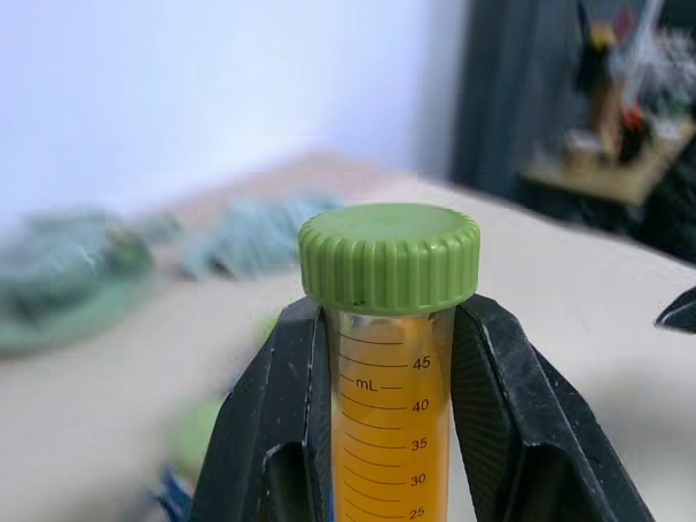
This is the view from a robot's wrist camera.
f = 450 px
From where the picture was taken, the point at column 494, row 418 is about 2.5 in away.
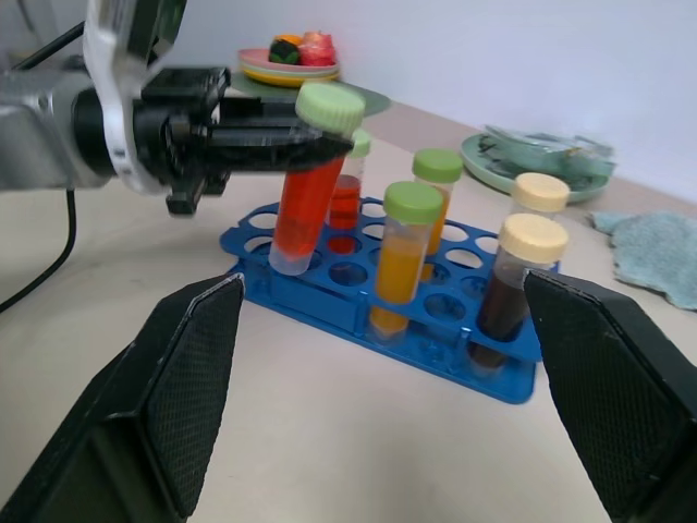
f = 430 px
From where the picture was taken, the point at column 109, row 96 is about 7.6 in away.
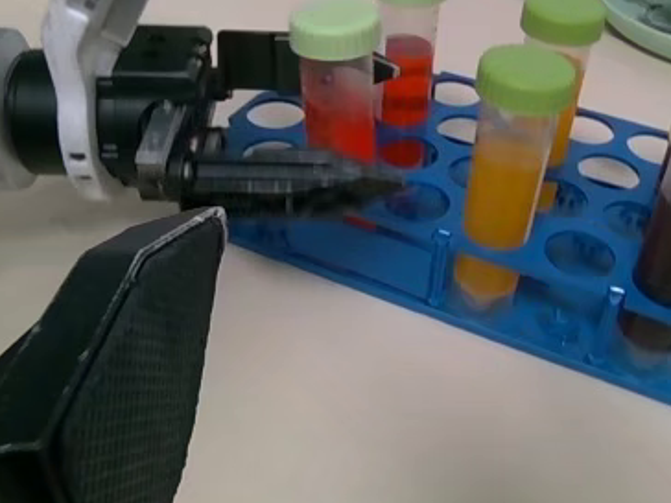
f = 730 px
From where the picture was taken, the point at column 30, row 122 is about 10.1 in away.
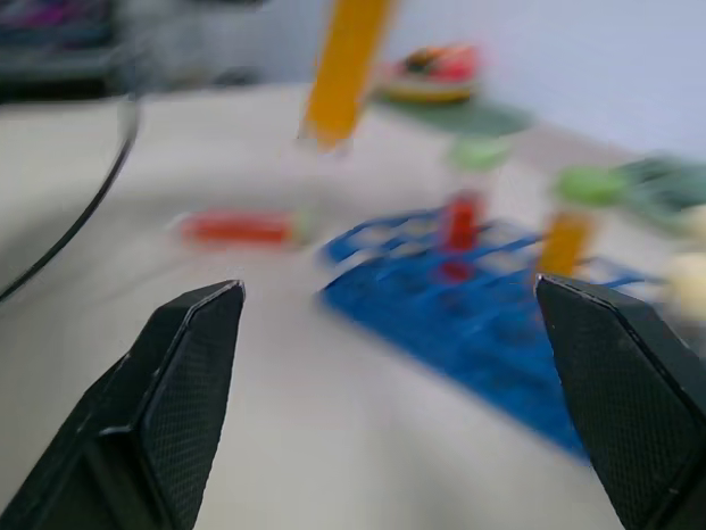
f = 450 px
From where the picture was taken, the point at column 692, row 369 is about 2.4 in away.
